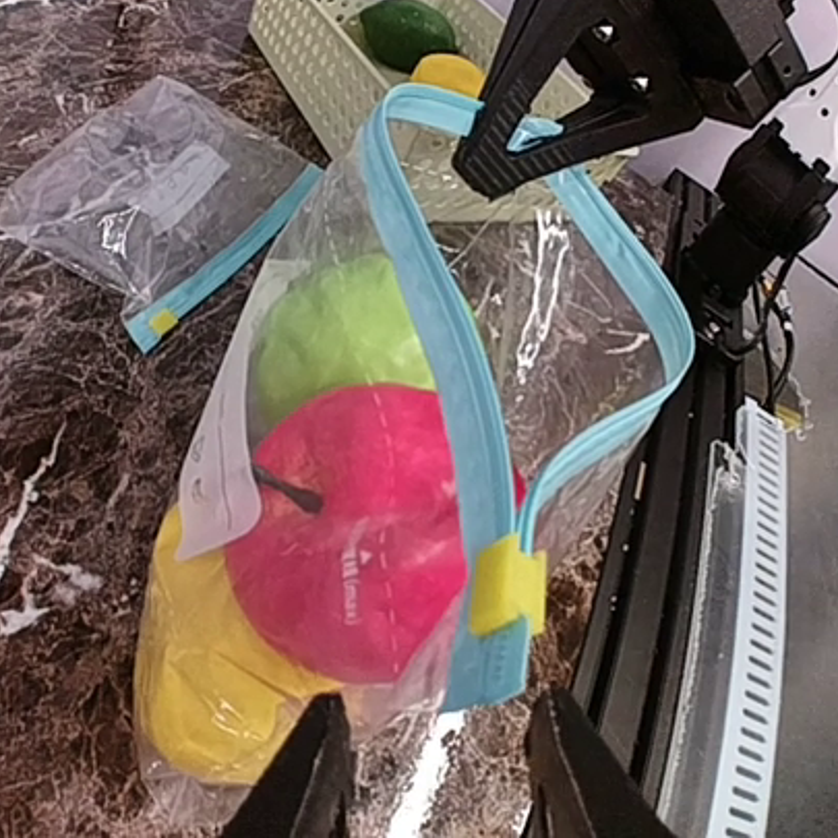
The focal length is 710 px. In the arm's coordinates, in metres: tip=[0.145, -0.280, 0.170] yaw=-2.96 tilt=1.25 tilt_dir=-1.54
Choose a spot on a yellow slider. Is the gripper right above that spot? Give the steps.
Yellow slider: at (505, 586)
Where the gripper would land: (246, 823)
Gap right in the picture ≈ 0.007 m
Gap up in the picture ≈ 0.019 m
Picture right, in the arm's axes = (cos(yaw), sin(yaw)) = (cos(-2.96), sin(-2.96)) = (-0.984, -0.181)
Picture up, in the arm's axes = (-sin(yaw), cos(yaw)) = (0.181, -0.984)
Move = gap right · picture right + gap up · picture up = 0.007 · (-0.984, -0.181) + 0.019 · (0.181, -0.984) = (-0.003, -0.020) m
Target = tip + move = (0.145, -0.280) + (-0.003, -0.020) = (0.142, -0.300) m
Length of the move = √((-0.003)² + (-0.020)²) = 0.02022 m
Lined up (within 0.02 m)? 0.02022 ≥ 0.02, so no
